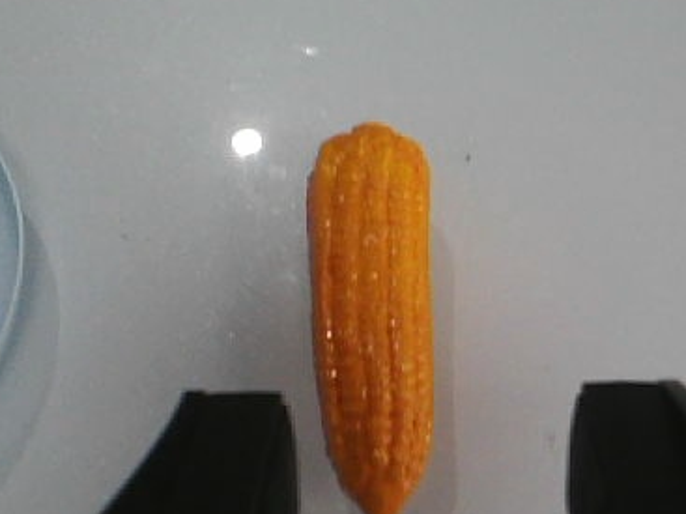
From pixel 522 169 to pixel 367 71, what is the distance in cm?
8.1

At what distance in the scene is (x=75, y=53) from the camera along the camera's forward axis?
1.343 ft

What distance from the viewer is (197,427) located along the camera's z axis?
0.106m

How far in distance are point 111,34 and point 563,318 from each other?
0.232m

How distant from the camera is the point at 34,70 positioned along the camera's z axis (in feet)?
1.335

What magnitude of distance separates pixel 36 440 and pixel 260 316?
88 millimetres

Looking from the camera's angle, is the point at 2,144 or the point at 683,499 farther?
the point at 2,144

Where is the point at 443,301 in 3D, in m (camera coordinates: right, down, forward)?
(0.039, 0.017, 0.351)

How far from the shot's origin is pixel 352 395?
301mm

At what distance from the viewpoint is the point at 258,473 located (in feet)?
0.322

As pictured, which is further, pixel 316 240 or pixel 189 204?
pixel 189 204

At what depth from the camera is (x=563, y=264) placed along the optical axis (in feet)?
1.158

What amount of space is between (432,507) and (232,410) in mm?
228

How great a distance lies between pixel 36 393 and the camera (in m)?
0.349

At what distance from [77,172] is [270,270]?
92mm

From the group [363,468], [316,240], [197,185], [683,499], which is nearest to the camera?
[683,499]

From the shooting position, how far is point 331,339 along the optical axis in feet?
1.011

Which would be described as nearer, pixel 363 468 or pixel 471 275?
pixel 363 468

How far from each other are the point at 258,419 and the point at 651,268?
0.275m

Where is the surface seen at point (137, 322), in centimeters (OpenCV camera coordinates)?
(-7.7, 2.4, 35.7)

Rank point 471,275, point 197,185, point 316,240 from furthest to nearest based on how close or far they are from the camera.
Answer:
point 197,185 > point 471,275 > point 316,240

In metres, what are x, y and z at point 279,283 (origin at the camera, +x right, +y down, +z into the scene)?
(-0.024, 0.010, 0.359)

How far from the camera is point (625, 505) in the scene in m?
0.095
